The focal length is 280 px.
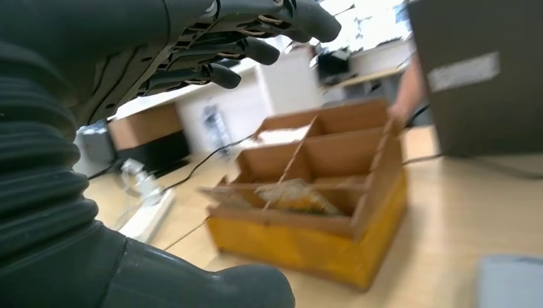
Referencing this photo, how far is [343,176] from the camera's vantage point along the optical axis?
1.043 feet

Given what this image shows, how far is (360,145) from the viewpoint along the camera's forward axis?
29.0 centimetres

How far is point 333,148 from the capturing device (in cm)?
30.9

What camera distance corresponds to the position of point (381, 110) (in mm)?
304

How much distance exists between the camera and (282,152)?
34.6cm

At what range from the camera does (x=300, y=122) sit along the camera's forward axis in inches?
14.67

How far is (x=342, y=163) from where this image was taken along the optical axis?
0.311 m
